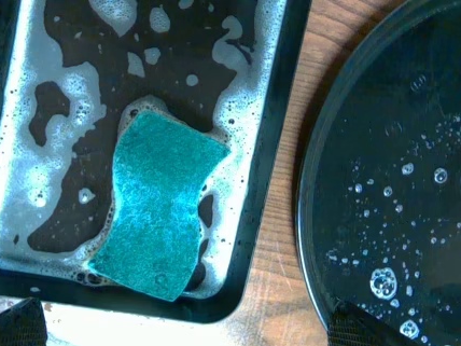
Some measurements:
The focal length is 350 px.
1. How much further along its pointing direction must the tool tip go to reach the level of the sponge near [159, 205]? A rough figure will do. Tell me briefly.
About 5 inches along the axis.
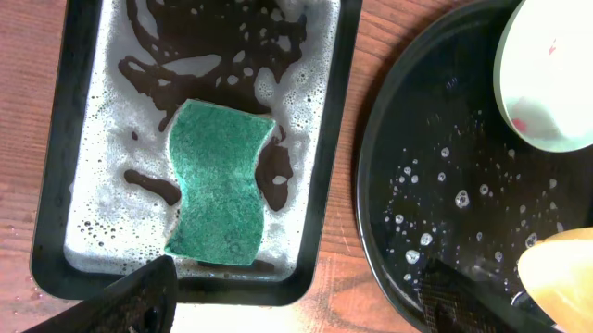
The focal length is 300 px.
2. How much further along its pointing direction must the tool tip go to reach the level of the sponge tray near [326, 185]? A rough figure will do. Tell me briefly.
About 6 inches along the axis.
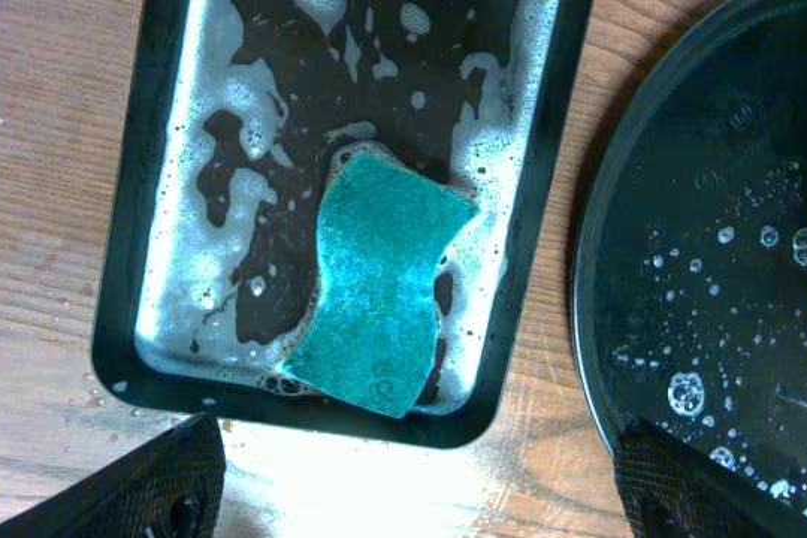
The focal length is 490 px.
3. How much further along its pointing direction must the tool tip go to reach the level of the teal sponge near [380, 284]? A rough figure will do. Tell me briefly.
About 5 inches along the axis.
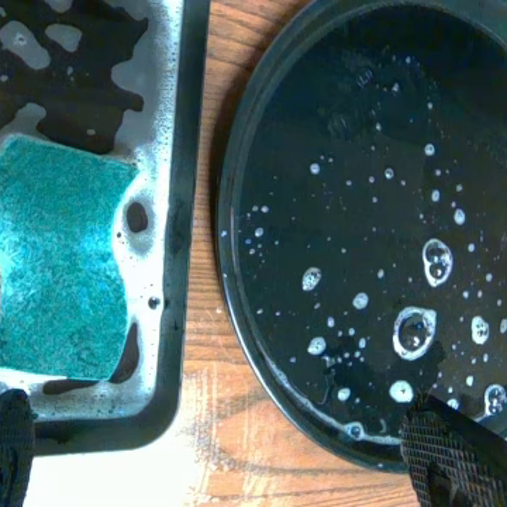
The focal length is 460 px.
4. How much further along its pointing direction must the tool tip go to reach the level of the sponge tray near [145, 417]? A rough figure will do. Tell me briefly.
About 5 inches along the axis.
